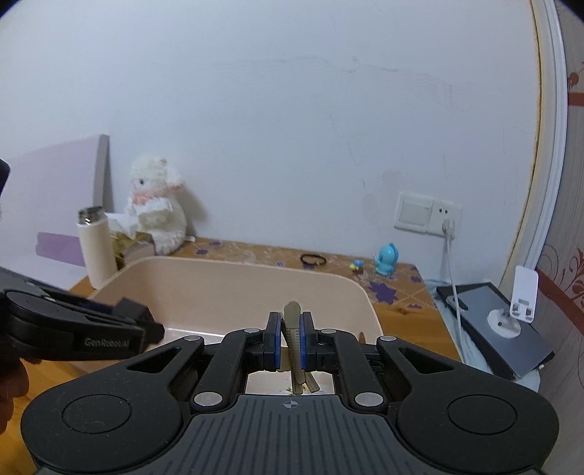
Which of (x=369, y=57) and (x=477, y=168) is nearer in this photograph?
(x=369, y=57)

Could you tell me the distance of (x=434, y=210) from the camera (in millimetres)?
573

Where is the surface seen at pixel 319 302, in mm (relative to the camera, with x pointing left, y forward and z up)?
(-37, 331, -56)

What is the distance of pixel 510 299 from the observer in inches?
24.18

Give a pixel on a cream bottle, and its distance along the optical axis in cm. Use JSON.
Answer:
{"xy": [96, 249], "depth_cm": 39.7}

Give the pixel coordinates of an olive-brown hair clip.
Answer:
(293, 333)

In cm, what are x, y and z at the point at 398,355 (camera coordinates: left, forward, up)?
(-3.4, 7.7, -3.1)

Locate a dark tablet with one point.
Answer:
[524,351]

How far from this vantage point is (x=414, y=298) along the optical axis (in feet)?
1.634

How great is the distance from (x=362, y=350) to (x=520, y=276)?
0.565 meters

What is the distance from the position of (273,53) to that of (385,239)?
49.9cm

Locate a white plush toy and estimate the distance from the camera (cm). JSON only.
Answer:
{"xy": [157, 216], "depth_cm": 53.3}

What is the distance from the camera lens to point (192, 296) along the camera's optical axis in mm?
344

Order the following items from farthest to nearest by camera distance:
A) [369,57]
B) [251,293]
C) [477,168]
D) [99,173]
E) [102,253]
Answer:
[99,173]
[477,168]
[369,57]
[102,253]
[251,293]

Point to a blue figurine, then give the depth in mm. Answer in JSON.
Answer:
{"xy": [386, 261], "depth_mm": 559}

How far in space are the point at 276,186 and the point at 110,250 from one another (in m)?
0.377

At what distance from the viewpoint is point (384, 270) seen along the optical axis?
569mm

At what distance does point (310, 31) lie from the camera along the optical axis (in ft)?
1.436

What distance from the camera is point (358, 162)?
1.828ft

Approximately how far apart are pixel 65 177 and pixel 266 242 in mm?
645

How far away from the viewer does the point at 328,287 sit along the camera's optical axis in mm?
322

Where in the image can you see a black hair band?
[313,259]

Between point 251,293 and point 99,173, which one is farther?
point 99,173
